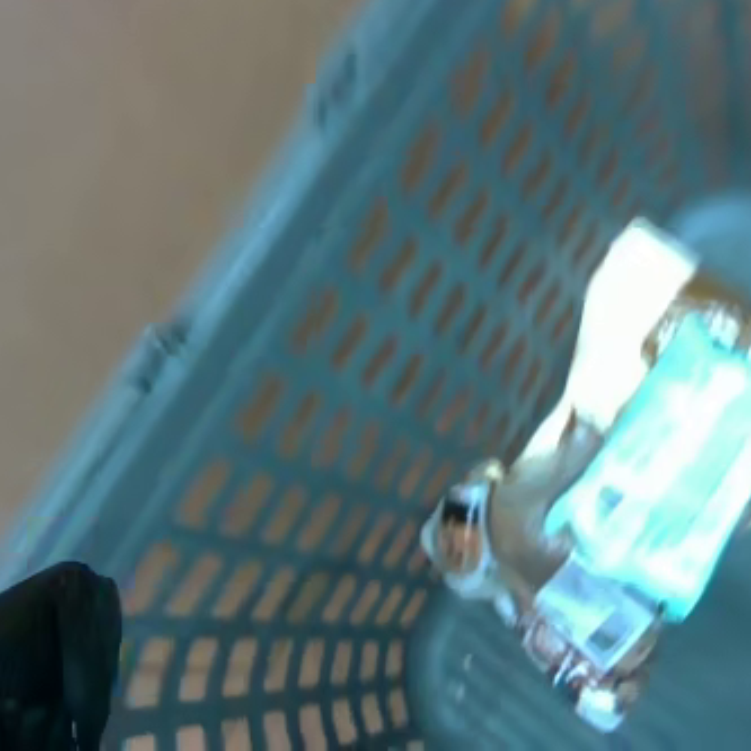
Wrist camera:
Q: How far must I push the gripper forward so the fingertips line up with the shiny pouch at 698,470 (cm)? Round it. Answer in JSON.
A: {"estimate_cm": 22}
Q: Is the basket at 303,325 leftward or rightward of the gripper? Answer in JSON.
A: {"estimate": "left"}
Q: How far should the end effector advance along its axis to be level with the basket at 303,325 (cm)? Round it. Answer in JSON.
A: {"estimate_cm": 16}
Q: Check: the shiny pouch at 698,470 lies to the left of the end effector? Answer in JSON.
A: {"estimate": false}
